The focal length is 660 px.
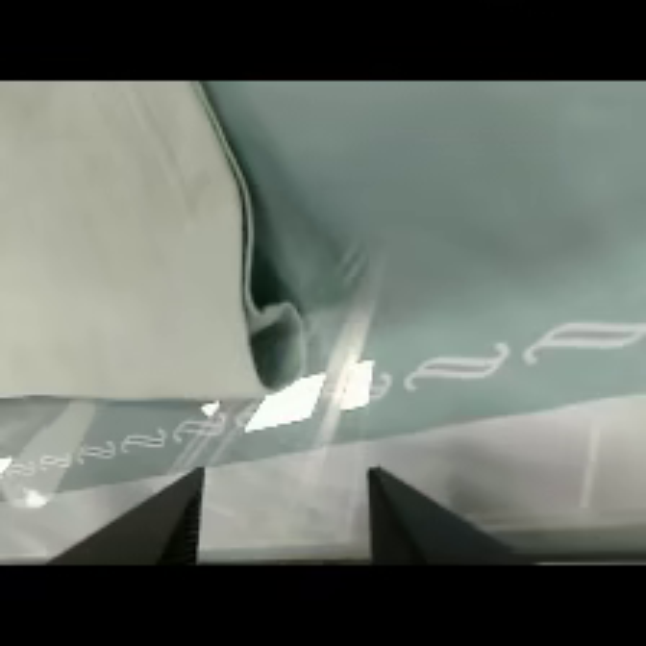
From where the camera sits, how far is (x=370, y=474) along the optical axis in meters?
0.192

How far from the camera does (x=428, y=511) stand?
0.159 metres

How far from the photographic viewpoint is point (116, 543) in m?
0.139

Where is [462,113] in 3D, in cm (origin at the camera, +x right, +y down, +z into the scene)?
(4.0, -5.4, 14.5)

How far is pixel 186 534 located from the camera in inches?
6.71

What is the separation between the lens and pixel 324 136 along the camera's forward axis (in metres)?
0.162

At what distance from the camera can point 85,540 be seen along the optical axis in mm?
141

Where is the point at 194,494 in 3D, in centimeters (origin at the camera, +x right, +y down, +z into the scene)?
(-2.3, 3.6, 17.5)

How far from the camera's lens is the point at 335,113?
0.514ft

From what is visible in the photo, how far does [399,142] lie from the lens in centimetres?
15.5

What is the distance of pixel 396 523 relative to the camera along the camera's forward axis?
6.46 inches
